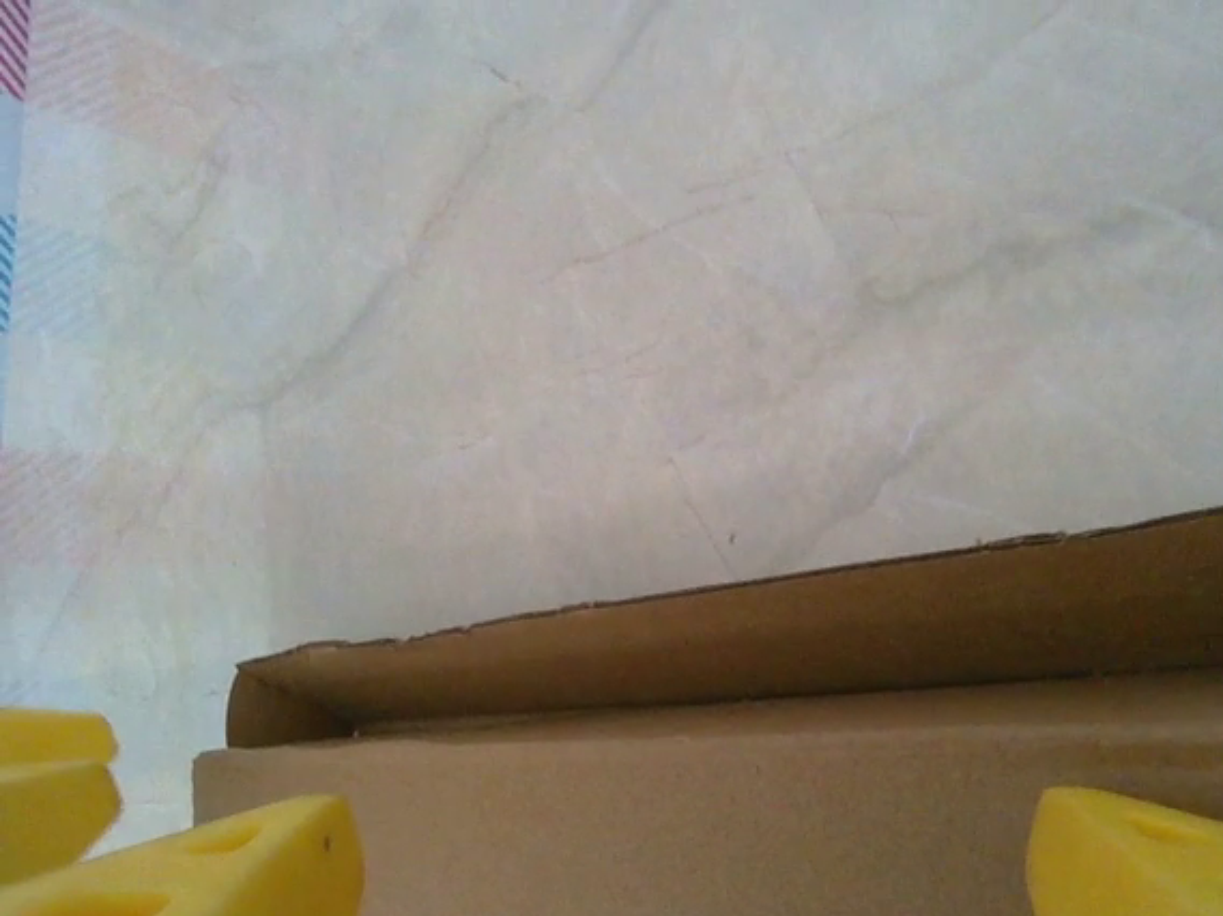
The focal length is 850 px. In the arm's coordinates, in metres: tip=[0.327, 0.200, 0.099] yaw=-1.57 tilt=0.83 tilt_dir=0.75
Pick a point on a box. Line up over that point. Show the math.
Box: pixel (718, 807)
Where the gripper would land: (833, 786)
Offset right in the image ≈ -0.020 m
Offset up in the image ≈ -0.006 m
Image right, in the arm's axes = (cos(yaw), sin(yaw)) = (cos(-1.57), sin(-1.57)) = (0.001, -1.000)
Image up, in the arm's axes = (-sin(yaw), cos(yaw)) = (1.000, 0.001)
Move = offset right × image right + offset up × image up = -0.020 × (0.001, -1.000) + (-0.006) × (1.000, 0.001) = (-0.006, 0.020) m
Target = tip + move = (0.327, 0.200) + (-0.006, 0.020) = (0.321, 0.220) m
Distance to move = √((-0.006)² + 0.020²) = 0.021 m
Lined up before moving (within 0.02 m)? 0.021 ≥ 0.02, so no
